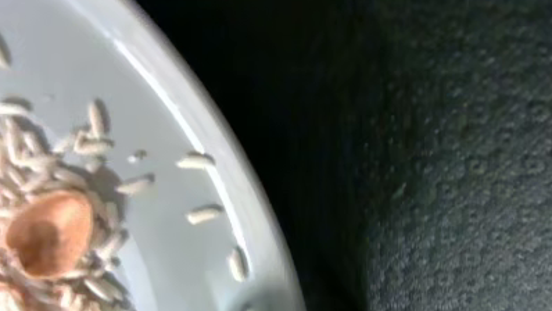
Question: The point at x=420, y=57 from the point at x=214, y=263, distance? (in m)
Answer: 0.055

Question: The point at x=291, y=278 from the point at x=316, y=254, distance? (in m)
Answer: 0.008

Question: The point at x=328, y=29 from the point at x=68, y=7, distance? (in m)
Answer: 0.046

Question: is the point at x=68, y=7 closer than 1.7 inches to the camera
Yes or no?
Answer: no

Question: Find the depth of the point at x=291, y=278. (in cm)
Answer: 8.6

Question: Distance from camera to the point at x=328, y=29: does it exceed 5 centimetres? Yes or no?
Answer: yes

